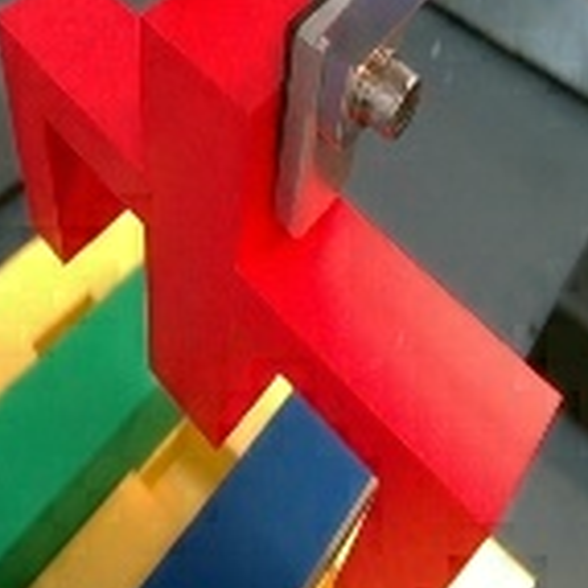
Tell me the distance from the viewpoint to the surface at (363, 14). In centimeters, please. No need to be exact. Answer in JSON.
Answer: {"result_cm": 11}
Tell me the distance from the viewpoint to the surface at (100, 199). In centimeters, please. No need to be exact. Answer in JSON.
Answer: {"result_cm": 21}
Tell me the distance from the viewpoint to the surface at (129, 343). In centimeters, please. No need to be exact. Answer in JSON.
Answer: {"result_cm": 24}
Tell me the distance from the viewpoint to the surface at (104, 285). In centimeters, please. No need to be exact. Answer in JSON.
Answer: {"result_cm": 28}
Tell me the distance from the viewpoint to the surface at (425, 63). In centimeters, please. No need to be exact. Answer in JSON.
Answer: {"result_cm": 53}
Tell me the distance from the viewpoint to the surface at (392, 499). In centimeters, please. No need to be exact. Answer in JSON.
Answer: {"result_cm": 14}
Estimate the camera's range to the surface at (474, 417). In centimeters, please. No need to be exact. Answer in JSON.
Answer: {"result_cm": 13}
